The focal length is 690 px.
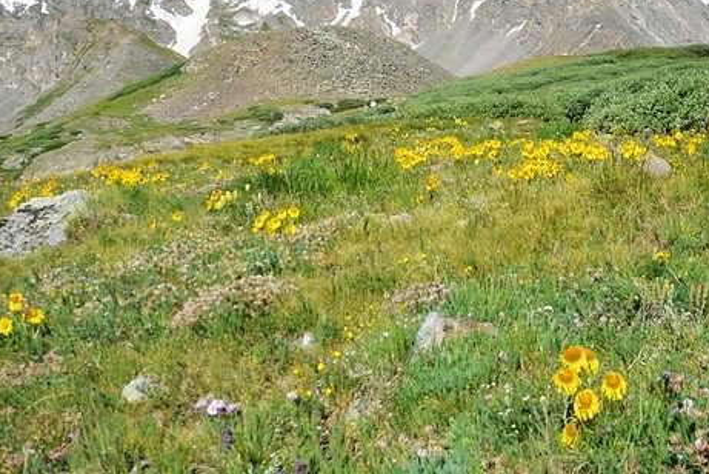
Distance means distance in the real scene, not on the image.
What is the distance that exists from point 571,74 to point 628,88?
3903 cm

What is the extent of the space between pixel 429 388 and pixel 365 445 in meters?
0.55

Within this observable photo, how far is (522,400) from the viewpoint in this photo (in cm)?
393

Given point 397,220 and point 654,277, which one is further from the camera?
point 397,220

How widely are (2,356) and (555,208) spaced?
537cm

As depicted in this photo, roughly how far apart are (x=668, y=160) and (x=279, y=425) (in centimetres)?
692

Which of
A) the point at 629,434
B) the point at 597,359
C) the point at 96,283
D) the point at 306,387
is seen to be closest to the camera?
the point at 629,434

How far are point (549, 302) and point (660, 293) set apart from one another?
84 centimetres

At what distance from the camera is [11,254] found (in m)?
10.2

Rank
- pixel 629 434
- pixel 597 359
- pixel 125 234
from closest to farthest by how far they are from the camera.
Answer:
pixel 629 434 < pixel 597 359 < pixel 125 234

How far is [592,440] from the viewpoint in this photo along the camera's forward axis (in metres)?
3.50

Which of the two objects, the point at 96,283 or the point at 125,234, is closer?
the point at 96,283

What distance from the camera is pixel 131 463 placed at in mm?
4405

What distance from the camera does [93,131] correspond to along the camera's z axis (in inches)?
2705

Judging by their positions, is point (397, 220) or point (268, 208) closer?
point (397, 220)

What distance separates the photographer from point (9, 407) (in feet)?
17.8

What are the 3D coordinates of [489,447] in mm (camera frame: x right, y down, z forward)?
(723, 1099, 3696)

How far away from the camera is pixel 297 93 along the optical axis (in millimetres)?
74880

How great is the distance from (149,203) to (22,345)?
525 centimetres

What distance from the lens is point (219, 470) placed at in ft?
13.5

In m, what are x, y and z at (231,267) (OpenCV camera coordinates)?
(-1.28, 0.30, 7.64)

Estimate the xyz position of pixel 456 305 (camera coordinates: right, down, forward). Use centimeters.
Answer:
(82, 54, 551)

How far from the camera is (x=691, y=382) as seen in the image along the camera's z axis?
3.73m
